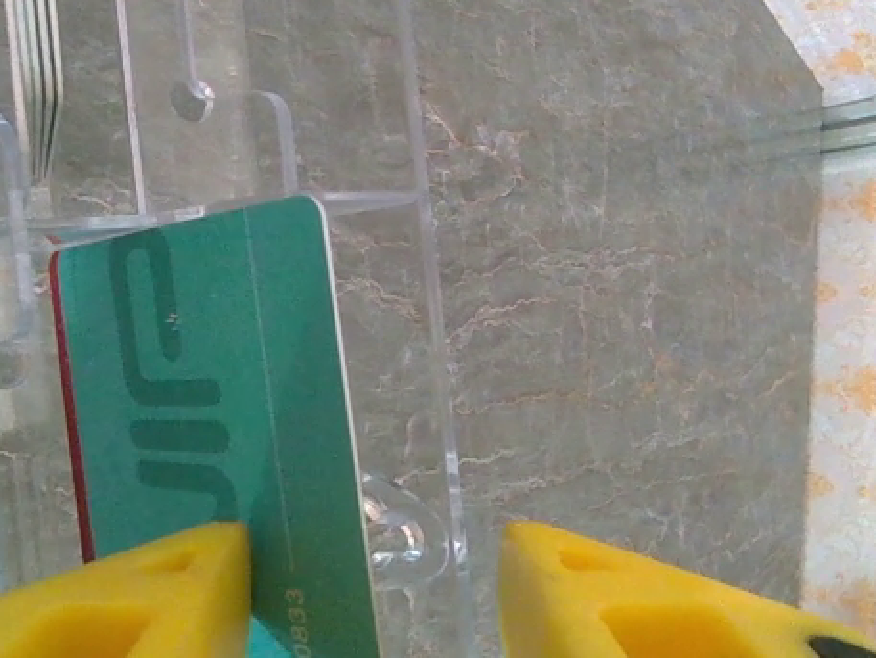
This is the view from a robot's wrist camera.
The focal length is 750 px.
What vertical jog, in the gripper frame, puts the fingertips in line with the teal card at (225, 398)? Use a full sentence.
The gripper's vertical error to the teal card at (225, 398), expressed in its own frame, is 1.8 cm up.
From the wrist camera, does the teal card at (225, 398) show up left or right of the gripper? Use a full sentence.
Measured against the claw, the teal card at (225, 398) lies left.
